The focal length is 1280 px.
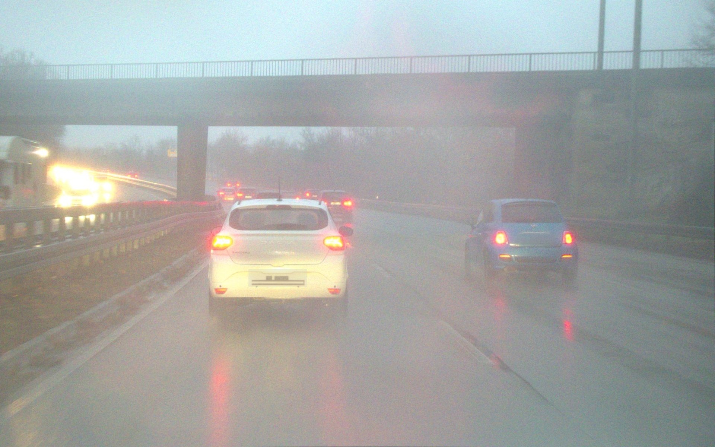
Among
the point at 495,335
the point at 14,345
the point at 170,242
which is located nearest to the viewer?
the point at 14,345

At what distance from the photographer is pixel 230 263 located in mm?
14542

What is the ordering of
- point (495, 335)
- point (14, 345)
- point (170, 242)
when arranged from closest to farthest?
point (14, 345) < point (170, 242) < point (495, 335)

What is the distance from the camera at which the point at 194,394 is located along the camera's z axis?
47.3ft

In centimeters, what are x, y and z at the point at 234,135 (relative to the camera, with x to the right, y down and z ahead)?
(-137, -93, 1441)

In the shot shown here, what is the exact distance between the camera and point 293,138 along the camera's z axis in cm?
1441

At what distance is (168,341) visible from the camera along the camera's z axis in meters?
14.4

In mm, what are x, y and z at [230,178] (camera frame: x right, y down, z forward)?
(-1425, -455, 14600)

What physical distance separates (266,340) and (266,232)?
1208mm

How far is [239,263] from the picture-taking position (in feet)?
47.6

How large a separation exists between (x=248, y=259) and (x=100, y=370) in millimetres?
2547

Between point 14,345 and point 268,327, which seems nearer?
point 14,345

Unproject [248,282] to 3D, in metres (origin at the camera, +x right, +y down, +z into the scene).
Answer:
(-1.21, 0.72, 14.48)

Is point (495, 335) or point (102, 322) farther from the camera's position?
point (495, 335)

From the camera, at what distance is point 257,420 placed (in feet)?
47.4

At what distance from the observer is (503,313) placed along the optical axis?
21.3 meters

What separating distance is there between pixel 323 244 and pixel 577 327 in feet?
25.8

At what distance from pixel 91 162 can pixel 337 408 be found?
4.07 metres

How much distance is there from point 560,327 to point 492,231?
1945 mm

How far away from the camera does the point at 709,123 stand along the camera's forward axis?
45977mm

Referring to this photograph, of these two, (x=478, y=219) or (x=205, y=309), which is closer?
(x=205, y=309)

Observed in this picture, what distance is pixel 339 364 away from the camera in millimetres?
14429

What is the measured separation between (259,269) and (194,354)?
1.20 m
